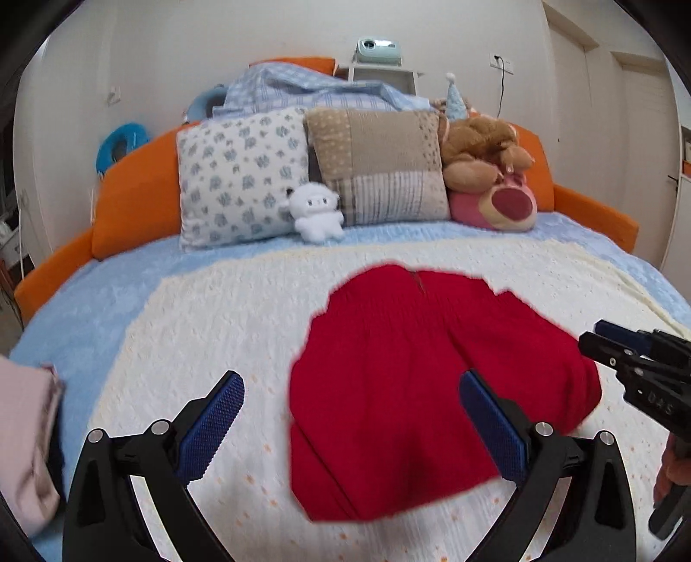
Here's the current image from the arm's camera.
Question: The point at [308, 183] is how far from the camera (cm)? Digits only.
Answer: 63.6

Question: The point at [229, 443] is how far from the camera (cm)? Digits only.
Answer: 22.0

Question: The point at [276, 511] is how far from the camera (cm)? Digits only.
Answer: 16.6

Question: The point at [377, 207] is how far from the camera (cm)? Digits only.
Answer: 68.4

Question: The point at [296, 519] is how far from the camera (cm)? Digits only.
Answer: 16.0

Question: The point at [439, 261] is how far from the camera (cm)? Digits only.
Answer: 51.2

